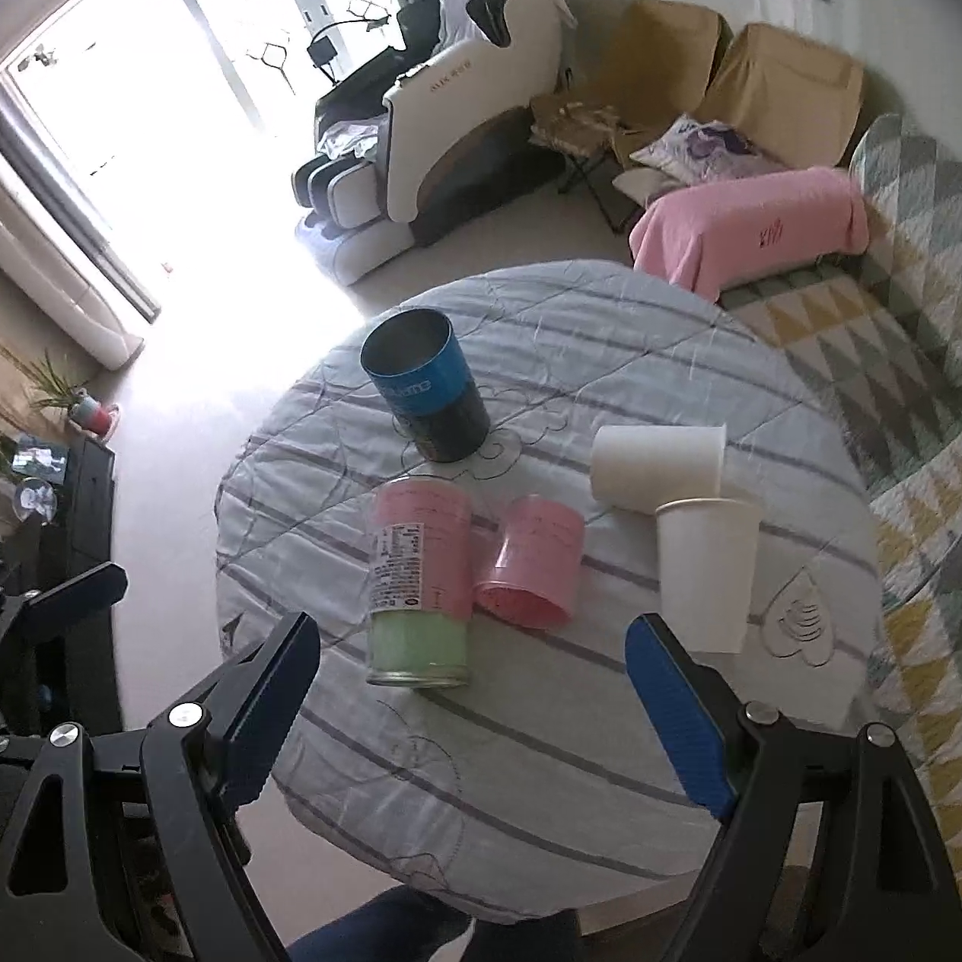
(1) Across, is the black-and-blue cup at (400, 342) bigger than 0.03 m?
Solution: Yes.
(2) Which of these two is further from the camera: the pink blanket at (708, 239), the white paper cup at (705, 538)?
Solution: The pink blanket.
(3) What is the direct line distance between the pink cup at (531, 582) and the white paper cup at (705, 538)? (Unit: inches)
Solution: 4.0 in.
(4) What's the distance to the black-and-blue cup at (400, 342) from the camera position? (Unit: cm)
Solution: 31.2 cm.
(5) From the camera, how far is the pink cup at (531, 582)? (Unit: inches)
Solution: 10.3 in.
